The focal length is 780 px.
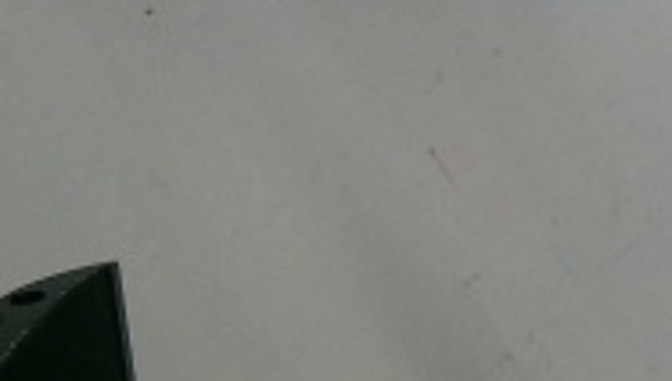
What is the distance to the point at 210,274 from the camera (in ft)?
0.863

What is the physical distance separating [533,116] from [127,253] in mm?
144

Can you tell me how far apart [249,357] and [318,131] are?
0.260 feet

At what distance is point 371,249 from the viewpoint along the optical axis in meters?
0.259

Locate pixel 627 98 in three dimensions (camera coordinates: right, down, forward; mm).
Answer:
(100, -32, 262)

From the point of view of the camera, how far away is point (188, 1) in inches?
11.42

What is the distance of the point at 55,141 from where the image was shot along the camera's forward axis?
28.2 centimetres

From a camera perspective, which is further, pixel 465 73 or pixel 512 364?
pixel 465 73

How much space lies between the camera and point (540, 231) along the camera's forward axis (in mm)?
254

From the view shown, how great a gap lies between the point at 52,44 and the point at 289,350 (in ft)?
0.456

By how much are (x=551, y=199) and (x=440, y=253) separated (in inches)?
1.64

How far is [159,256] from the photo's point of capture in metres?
0.266

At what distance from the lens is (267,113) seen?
0.904ft

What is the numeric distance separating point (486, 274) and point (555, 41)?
0.086 meters

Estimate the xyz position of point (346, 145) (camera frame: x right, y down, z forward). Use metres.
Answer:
(0.004, -0.015, 0.269)

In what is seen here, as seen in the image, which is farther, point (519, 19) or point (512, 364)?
point (519, 19)

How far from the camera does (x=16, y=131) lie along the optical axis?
284mm

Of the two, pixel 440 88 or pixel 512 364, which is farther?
pixel 440 88

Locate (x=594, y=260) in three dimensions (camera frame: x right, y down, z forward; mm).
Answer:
(85, 23, 249)

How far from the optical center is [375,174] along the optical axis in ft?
0.870

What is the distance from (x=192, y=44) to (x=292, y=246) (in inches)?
3.22
